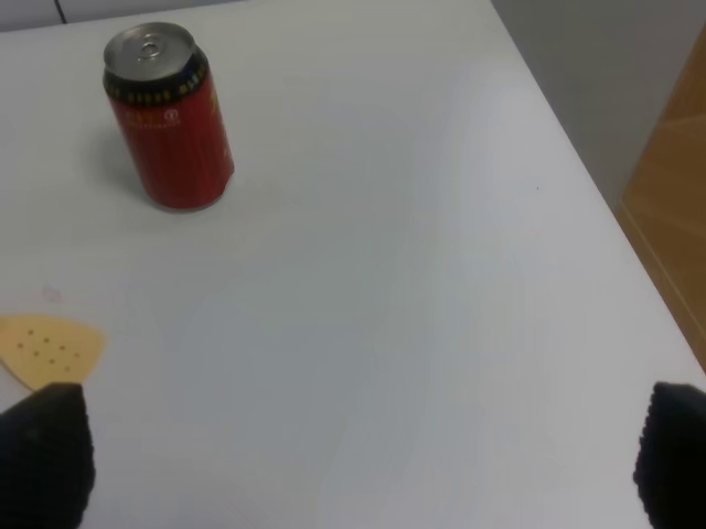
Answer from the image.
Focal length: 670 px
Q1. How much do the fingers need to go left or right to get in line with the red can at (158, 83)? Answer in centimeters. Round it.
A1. It's 11cm left.

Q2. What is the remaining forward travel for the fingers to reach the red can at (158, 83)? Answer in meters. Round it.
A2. 0.31m or so.

